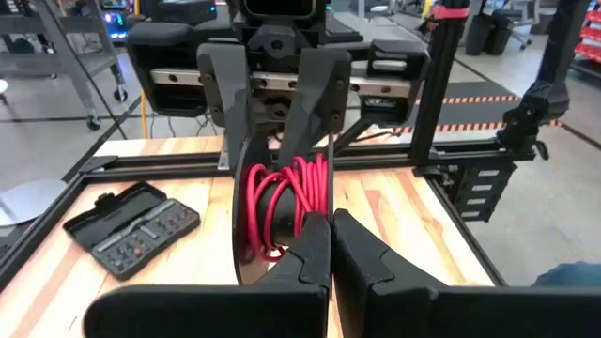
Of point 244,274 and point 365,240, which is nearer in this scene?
point 365,240

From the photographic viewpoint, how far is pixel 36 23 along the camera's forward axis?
2.640 meters

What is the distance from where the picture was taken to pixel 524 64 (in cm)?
381.0

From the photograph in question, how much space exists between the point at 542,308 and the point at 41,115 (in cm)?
364.4

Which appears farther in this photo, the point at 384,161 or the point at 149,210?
the point at 384,161

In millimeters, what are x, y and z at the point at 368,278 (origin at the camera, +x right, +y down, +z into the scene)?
(14, 22, 63)

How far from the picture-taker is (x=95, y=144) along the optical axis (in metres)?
2.338

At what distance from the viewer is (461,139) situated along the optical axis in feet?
2.556

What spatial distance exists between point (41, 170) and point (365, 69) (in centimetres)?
260.7

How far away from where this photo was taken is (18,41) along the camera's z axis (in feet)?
9.668

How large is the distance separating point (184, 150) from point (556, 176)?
2.427m

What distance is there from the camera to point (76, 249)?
0.522m

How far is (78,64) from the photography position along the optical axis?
2450mm

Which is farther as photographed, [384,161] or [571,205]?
[571,205]

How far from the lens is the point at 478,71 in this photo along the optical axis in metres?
3.584

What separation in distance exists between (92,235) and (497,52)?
16.116ft

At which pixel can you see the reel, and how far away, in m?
(283, 201), 0.121 m

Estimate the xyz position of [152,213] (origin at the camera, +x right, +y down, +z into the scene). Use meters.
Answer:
(-0.278, 0.077, 0.560)
